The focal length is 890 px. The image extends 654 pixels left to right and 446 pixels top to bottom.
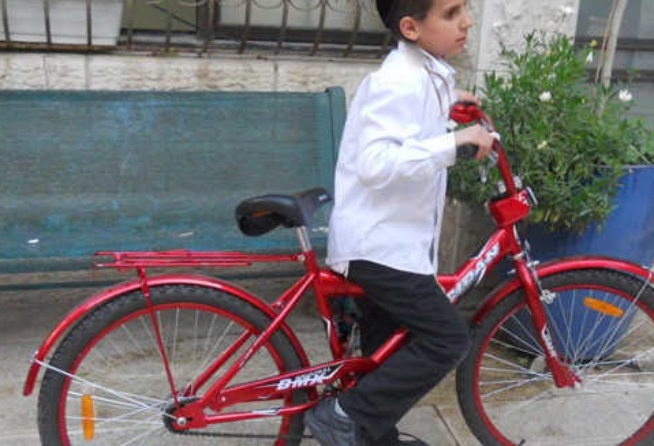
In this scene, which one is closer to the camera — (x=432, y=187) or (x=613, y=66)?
(x=432, y=187)

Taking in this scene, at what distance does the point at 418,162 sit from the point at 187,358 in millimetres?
1715

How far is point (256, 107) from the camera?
12.8 feet

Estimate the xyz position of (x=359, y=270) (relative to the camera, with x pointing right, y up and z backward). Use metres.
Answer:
(0.10, -0.14, -2.60)

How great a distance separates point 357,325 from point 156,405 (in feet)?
2.20

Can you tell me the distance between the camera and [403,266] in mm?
2555

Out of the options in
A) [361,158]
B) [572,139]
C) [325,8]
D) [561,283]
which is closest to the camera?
[361,158]

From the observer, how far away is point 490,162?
9.33ft

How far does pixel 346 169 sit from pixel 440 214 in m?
0.34

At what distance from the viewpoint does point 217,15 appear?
14.6 ft

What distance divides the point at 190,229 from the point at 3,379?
3.09 ft

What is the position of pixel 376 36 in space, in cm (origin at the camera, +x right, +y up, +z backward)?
(26, 97, -459)

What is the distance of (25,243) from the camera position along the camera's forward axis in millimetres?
3535

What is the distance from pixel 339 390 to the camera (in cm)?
275

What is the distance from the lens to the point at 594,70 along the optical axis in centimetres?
450

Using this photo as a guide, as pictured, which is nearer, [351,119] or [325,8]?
[351,119]

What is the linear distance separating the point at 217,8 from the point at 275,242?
1423 mm

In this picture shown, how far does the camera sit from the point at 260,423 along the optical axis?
323 cm

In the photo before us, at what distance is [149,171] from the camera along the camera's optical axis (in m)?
3.81

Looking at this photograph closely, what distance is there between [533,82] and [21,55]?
7.27 feet

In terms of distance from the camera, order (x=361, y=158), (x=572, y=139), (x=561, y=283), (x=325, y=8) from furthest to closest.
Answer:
(x=325, y=8)
(x=572, y=139)
(x=561, y=283)
(x=361, y=158)

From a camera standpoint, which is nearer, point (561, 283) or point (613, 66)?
point (561, 283)

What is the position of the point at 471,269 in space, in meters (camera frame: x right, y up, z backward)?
(0.46, -0.15, -2.81)
